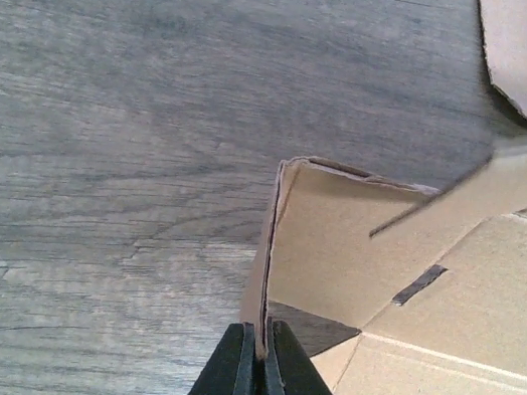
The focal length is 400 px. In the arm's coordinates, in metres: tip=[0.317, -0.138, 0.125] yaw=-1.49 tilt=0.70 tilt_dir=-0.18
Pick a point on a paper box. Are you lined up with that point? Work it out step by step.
Paper box: at (469, 363)
Spot straight below the gripper: (211, 318)
Offset right in the picture ≈ 0.134 m
Offset up in the picture ≈ -0.025 m
Picture right, in the arm's axes = (cos(yaw), sin(yaw)) = (cos(-1.49), sin(-1.49)) = (0.081, -0.997)
Picture up, in the arm's axes = (-sin(yaw), cos(yaw)) = (0.997, 0.081)
Move = offset right · picture right + offset up · picture up = 0.134 · (0.081, -0.997) + (-0.025) · (0.997, 0.081) = (-0.014, -0.136) m
Target = tip + move = (0.317, -0.138) + (-0.014, -0.136) = (0.303, -0.274) m
Distance to move = √((-0.014)² + (-0.136)²) = 0.137 m
Lined up (within 0.02 m)? 0.137 ≥ 0.02, so no
